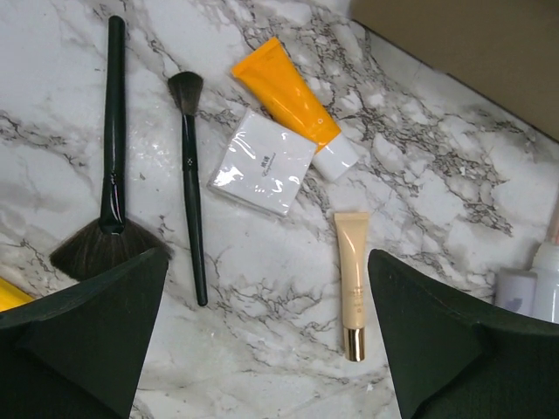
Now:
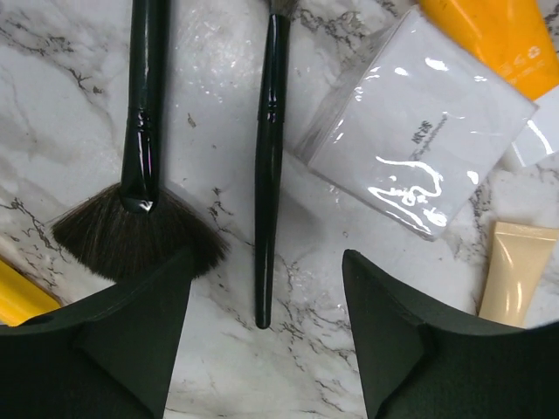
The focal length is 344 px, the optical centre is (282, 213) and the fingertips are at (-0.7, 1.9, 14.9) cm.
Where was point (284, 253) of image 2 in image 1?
[210, 251]
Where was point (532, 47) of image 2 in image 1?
[319, 119]
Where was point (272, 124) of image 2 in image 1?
[191, 172]
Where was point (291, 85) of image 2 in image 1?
[199, 150]
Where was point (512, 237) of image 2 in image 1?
[344, 221]
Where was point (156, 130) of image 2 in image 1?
[122, 183]
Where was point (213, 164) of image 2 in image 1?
[158, 201]
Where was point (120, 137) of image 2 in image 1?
[98, 190]
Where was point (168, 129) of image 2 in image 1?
[128, 182]
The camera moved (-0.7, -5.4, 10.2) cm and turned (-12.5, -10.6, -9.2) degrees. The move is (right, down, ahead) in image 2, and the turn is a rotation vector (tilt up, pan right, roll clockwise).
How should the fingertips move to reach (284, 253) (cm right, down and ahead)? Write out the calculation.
Match in image 1: (210, 251)
Lens distortion: small
Corrected for the turn = (210, 251) rotated by (12.5, 10.6, 9.2) degrees = (276, 169)
Shift in y = 169 - 253 = -84 px
Pixels from centre = 169 - 213 = -44 px
Depth = (focal length * move down - pixels from centre * move ahead) / shift = (344 * (-5.4) - (-44) * 10.2) / (-84) = (-1857.6 - (-448.8)) / (-84) = -1408.8 / (-84) = 16.8 cm
Right of the camera = (x - centre x) * depth / focal length = (284 - 282) * 16.8 / 344 = 0.1 cm
Down from the camera = (y - centre y) * depth / focal length = (253 - 213) * 16.8 / 344 = 2.0 cm
Offset = (right, down, depth) - fingertips = (0.1, 2.0, 16.8) - (-0.7, 1.9, 14.9) = (0.8, 0.1, 1.9) cm
Is that point where the fingertips would close? maybe
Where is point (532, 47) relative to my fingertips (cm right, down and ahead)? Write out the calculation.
Match in image 1: (319, 119)
Lens distortion: small
Corrected for the turn = (319, 119) rotated by (12.5, 10.6, 9.2) degrees = (415, 39)
Shift in x = 415 - 532 = -117 px
Pixels from centre = 415 - 282 = 133 px
Depth = (focal length * move right - pixels from centre * move ahead) / shift = (344 * (-0.7) - 133 * 10.2) / (-117) = (-240.8 - 1356.6) / (-117) = -1597.4 / (-117) = 13.7 cm
Right of the camera ≈ 10.1 cm
Down from the camera ≈ -6.7 cm
Offset = (right, down, depth) - fingertips = (10.1, -6.7, 13.7) - (-0.7, 1.9, 14.9) = (10.8, -8.6, -1.2) cm
Is that point where the fingertips would close? no
